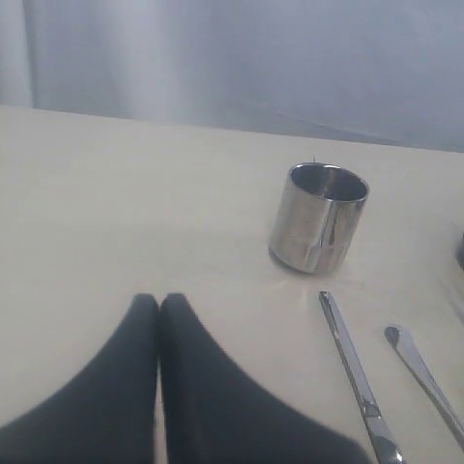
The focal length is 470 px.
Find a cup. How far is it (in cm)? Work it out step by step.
Pixel: (303, 242)
Endpoints: (303, 272), (333, 166)
Apparent span = sqrt((333 - 303)^2 + (272 - 166)^2) = 110 px
True span ≈ 9.8 cm
Depth = focal length * true span / apparent span = 470 * 9.8 / 110 = 41.9 cm
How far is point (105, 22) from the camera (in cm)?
82.8
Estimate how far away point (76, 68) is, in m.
0.867
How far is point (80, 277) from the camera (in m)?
0.392
